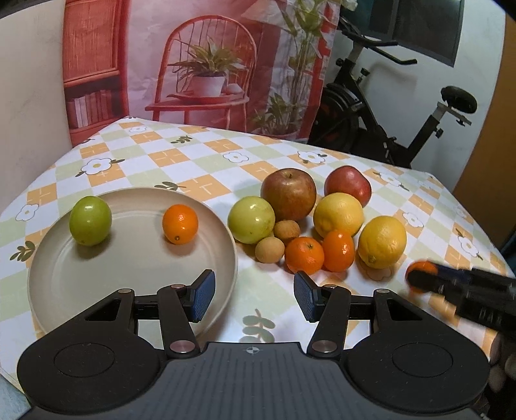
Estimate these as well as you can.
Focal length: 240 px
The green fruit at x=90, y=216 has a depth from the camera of 19 centimeters.
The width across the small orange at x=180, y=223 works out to 3 centimeters.
